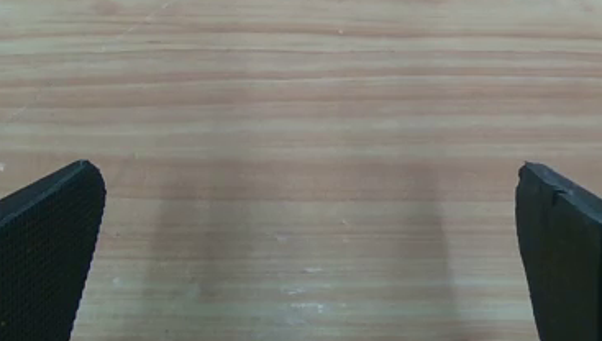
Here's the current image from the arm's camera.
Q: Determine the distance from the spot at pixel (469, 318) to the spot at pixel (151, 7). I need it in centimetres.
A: Approximately 12.6 cm.
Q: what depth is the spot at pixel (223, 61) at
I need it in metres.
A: Close to 0.205 m.
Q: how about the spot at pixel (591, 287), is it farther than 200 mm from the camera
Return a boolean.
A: false
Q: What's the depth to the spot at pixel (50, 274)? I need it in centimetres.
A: Looks like 12.8 cm.
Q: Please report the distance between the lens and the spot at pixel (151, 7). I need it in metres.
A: About 0.208 m.
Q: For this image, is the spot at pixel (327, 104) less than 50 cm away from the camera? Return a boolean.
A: true
